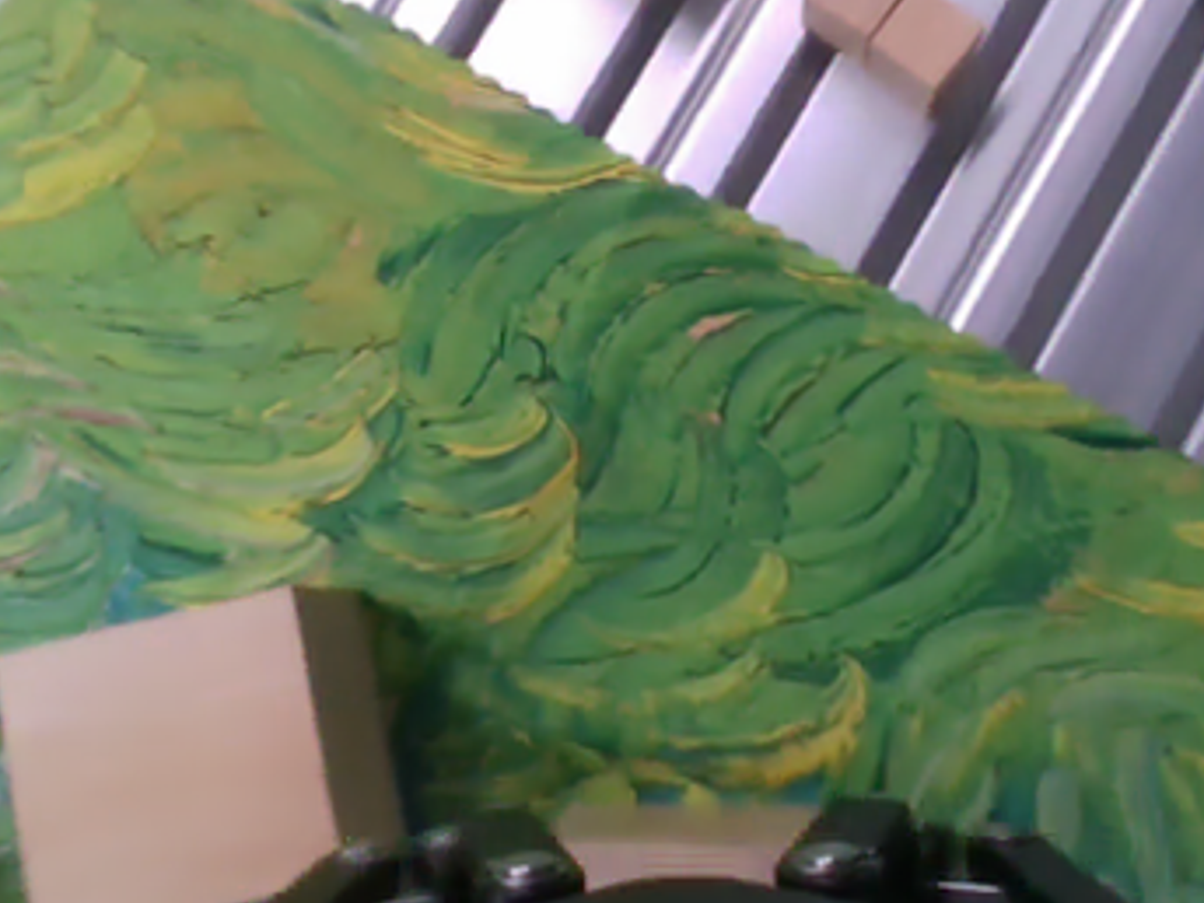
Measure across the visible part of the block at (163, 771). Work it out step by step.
True size ≈ 7.6 cm
Opposite edges: (10, 804), (383, 724)
Size in pixels = sqrt((383 - 10)^2 + (804 - 724)^2) = 381 px
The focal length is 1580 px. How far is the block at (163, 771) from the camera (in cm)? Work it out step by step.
Depth = focal length * true size / size in pixels = 1580 * 7.6 / 381 = 31.5 cm
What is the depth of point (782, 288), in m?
0.382
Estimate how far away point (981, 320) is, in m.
0.382
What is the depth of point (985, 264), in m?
0.384
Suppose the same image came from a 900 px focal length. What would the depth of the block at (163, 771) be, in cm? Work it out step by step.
Depth = focal length * true size / size in pixels = 900 * 7.6 / 381 = 18.0 cm
